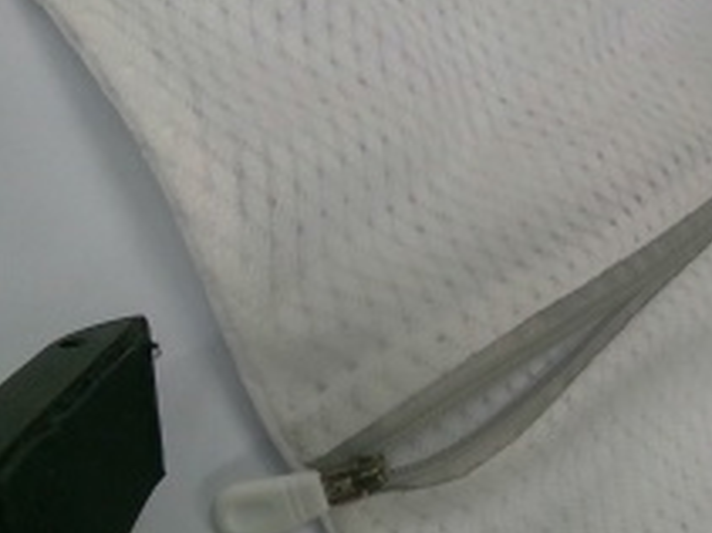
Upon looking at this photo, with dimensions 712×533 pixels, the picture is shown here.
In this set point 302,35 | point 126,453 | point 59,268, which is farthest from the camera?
point 302,35

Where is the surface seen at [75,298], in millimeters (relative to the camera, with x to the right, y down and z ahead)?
(-49, 6, 130)

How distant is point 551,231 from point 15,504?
5.52 inches

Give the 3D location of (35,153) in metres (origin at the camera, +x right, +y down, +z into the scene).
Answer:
(-0.057, -0.020, 0.133)

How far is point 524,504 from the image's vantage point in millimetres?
160

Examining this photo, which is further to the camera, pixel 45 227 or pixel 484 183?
pixel 484 183

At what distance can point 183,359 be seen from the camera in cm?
13.5

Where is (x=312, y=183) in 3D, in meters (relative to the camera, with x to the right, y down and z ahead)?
(-0.009, -0.017, 0.151)

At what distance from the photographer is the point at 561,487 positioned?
16.5 centimetres

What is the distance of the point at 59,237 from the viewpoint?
13.1 centimetres

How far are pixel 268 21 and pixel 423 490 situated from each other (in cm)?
10.4

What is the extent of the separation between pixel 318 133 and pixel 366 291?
35 millimetres

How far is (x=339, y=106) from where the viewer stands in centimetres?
16.1

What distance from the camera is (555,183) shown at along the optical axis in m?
0.182

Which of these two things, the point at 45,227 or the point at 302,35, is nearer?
the point at 45,227

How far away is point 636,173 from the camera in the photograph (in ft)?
0.645

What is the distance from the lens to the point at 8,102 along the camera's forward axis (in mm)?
134

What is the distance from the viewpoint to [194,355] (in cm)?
13.6

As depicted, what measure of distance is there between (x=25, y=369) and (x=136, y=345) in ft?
0.044

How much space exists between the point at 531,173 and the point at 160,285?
0.308 ft

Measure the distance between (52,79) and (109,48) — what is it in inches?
0.46

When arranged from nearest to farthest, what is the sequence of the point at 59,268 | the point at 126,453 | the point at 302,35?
the point at 126,453
the point at 59,268
the point at 302,35

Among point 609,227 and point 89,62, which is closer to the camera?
point 89,62
